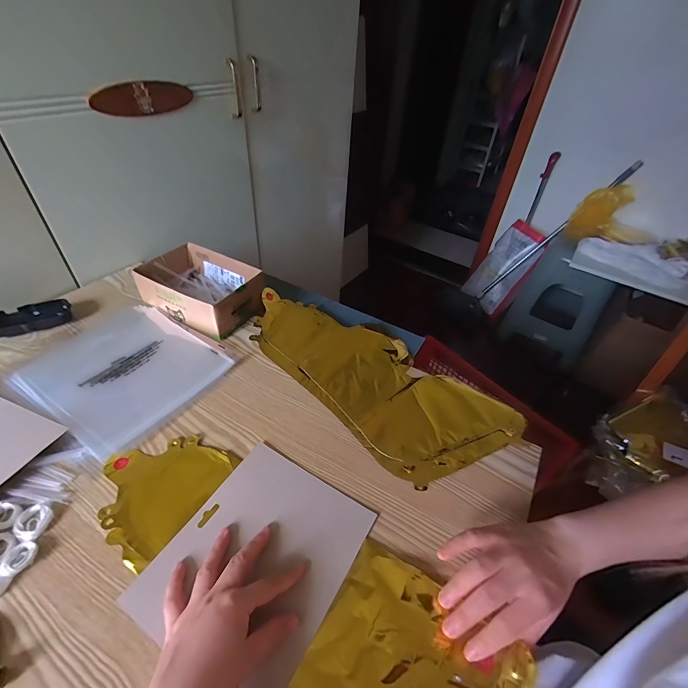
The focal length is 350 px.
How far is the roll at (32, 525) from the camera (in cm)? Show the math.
Edges: (16, 538), (49, 505)
Actual span: about 4.6 cm
Span in pixels = sqrt((49 - 16)^2 + (538 - 505)^2) = 47 px
Distance = focal length * actual span / span in pixels = 350 * 4.6 / 47 = 34.3 cm
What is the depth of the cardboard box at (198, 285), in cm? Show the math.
Edges: (138, 265), (259, 313)
Actual span: about 22.4 cm
Span in pixels = sqrt((259 - 138)^2 + (313 - 265)^2) = 130 px
Distance = focal length * actual span / span in pixels = 350 * 22.4 / 130 = 60.3 cm
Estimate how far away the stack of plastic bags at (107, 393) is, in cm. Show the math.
Edges: (7, 383), (233, 361)
Actual span: about 33.0 cm
Span in pixels = sqrt((233 - 7)^2 + (383 - 361)^2) = 227 px
Distance = focal length * actual span / span in pixels = 350 * 33.0 / 227 = 50.9 cm
